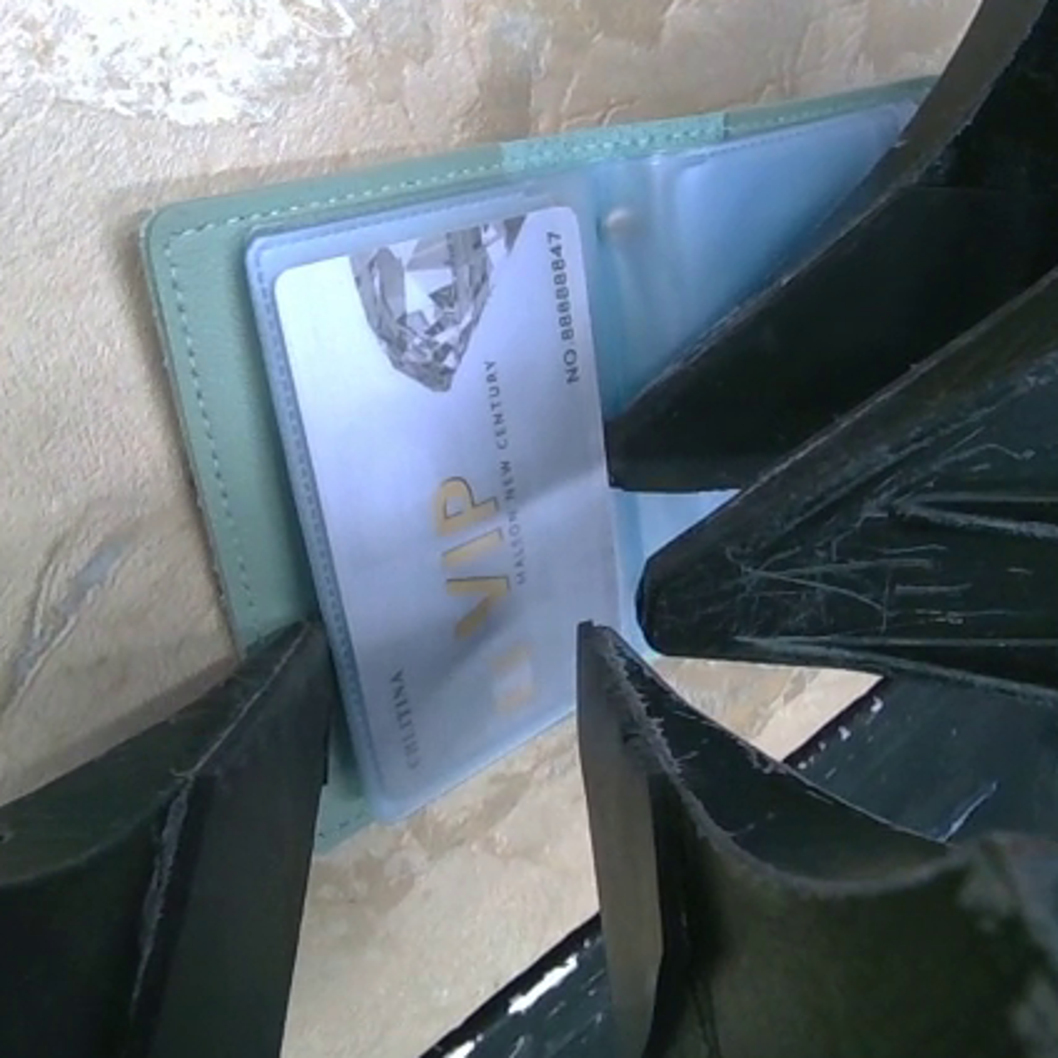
Query: At what distance from the camera does the pale credit card appear?
Result: about 145 mm
Query: wondering how long the pale credit card is
Result: about 91 mm
